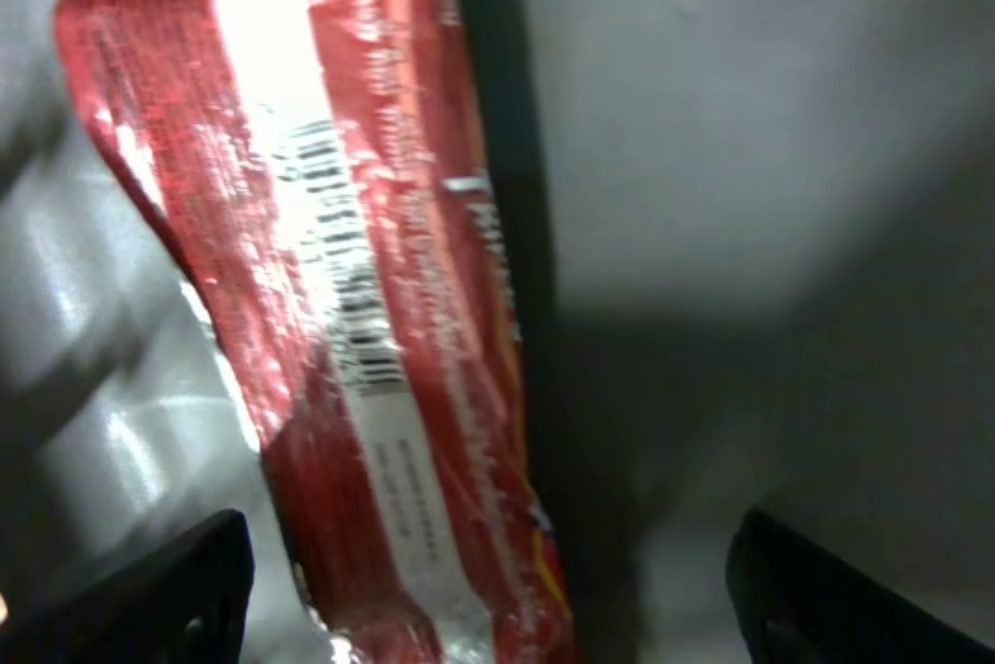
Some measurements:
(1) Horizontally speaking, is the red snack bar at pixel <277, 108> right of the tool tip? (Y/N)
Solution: N.
